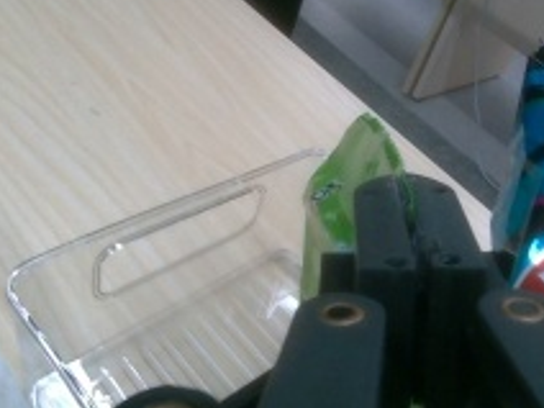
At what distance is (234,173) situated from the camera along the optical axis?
0.37m

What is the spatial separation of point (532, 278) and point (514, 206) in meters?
0.03

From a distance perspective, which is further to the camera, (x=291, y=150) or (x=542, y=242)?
(x=291, y=150)

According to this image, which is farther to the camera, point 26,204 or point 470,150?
point 470,150

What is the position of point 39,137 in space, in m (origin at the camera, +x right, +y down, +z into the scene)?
(-0.136, -0.040, 0.352)

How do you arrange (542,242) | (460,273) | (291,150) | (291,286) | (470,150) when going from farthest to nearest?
(470,150) → (291,150) → (291,286) → (542,242) → (460,273)

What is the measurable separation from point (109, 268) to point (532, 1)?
55.13 inches

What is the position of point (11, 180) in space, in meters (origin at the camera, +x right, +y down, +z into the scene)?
(-0.140, -0.013, 0.324)

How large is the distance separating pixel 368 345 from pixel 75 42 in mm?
417

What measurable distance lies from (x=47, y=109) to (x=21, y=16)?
11.1 cm

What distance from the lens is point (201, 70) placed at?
0.44 metres

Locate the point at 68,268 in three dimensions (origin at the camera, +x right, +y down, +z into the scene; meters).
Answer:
(-0.099, 0.031, 0.293)

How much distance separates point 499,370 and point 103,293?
25.1cm

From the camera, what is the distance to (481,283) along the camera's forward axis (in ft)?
0.25

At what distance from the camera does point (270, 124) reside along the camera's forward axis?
415mm

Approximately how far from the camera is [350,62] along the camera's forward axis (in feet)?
6.00

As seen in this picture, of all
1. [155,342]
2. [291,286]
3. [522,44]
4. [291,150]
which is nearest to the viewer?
[155,342]

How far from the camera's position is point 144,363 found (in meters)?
0.27

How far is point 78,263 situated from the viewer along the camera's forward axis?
0.30 m

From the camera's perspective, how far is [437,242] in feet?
0.27

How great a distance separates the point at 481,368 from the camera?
69 millimetres

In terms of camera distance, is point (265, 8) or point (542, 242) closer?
point (542, 242)

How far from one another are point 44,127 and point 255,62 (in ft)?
0.59
